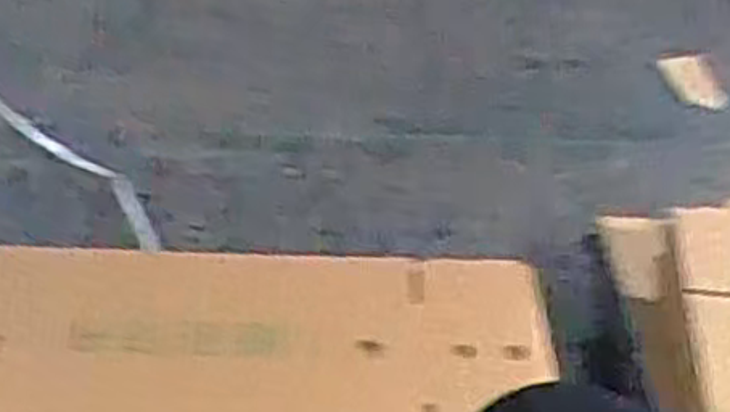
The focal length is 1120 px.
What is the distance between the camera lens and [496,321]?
1075mm

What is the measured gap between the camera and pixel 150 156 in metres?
1.274

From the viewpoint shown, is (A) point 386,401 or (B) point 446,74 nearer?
(A) point 386,401

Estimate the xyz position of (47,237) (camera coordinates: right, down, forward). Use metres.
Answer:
(-0.331, 0.033, 1.165)

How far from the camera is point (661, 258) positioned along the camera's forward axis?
1.160 metres

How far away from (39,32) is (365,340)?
772 mm

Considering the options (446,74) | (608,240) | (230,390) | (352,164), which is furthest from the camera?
(446,74)

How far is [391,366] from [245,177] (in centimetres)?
35.3

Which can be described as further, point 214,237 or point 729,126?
point 729,126

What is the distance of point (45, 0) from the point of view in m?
1.558

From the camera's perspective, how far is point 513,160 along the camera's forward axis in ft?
4.474

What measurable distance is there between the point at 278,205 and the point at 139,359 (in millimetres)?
335

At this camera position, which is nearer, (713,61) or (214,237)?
(214,237)

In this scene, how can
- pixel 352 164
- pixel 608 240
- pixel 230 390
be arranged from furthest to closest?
1. pixel 352 164
2. pixel 608 240
3. pixel 230 390

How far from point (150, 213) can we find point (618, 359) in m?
0.517

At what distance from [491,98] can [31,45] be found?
638 millimetres

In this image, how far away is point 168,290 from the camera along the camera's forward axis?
1.031 m

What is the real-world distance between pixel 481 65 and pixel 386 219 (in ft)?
1.157

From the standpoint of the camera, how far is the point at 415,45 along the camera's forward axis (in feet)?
4.891

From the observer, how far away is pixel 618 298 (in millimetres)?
1147

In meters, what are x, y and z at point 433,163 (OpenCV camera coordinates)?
(0.081, -0.050, 1.330)

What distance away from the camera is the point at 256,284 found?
105.5 cm

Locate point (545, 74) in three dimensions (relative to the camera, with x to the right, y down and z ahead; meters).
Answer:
(0.258, -0.187, 1.612)
